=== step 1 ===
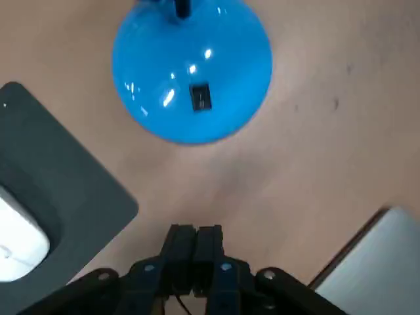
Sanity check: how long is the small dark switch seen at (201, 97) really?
2.2 cm
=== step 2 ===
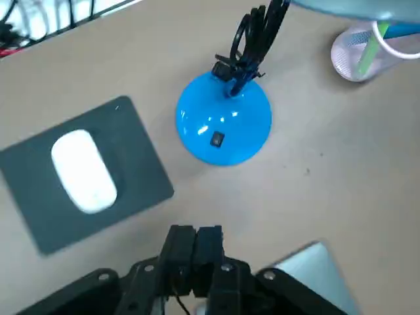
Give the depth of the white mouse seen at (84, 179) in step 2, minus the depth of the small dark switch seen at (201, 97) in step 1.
12.4 cm
